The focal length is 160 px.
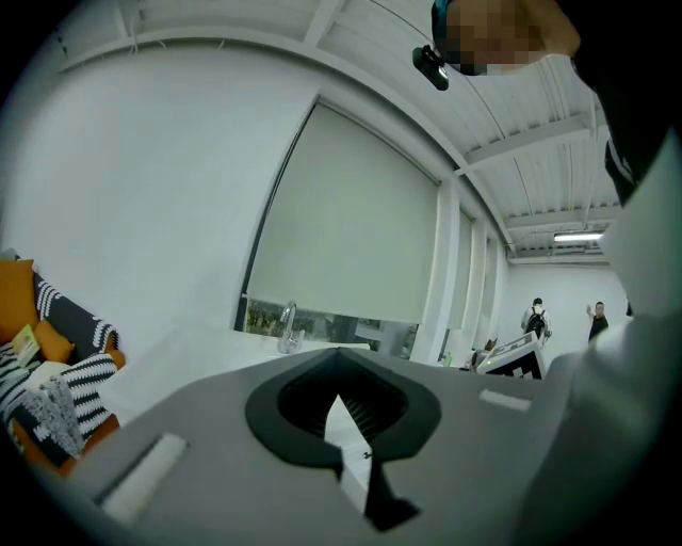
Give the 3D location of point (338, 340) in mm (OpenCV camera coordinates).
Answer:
(12, 566, 1206)

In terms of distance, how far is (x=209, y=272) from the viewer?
0.577 m

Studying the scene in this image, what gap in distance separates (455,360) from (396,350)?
98.4 centimetres

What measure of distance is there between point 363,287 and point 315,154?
3.245 ft

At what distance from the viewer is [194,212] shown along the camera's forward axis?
1.759 ft

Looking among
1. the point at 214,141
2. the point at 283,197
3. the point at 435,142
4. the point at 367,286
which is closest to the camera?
the point at 214,141

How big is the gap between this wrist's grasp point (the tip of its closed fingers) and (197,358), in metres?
0.657

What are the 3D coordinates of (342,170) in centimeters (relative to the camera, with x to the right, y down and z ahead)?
(4.1, -71.1, 104.3)

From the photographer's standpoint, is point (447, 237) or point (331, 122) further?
point (447, 237)

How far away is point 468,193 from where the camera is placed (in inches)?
64.47

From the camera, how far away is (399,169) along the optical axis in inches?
51.14

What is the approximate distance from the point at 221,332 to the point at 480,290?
276.7cm

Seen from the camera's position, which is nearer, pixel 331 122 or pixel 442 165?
pixel 331 122

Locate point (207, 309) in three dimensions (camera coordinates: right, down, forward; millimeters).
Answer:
(-557, 175, 571)

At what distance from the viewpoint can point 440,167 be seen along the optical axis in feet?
4.605

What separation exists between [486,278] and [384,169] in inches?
104.76

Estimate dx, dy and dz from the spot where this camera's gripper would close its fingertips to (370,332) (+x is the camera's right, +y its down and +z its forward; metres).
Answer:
(0.399, 0.715, 1.748)

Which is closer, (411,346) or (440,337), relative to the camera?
(440,337)

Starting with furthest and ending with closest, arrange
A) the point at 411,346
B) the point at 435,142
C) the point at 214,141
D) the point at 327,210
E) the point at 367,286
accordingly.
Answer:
the point at 411,346
the point at 435,142
the point at 367,286
the point at 327,210
the point at 214,141

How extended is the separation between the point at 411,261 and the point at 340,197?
0.825 m

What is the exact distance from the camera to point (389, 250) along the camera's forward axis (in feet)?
4.010

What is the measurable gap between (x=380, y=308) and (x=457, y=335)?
1653 millimetres

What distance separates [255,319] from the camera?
1.219 m

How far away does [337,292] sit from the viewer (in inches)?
40.50

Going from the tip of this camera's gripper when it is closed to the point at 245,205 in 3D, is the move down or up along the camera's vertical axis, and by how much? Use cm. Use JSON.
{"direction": "up", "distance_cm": 34.0}

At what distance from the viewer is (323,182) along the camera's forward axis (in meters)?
0.981

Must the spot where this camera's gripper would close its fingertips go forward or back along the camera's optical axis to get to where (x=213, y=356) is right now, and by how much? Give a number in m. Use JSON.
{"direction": "forward", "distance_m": 0.364}
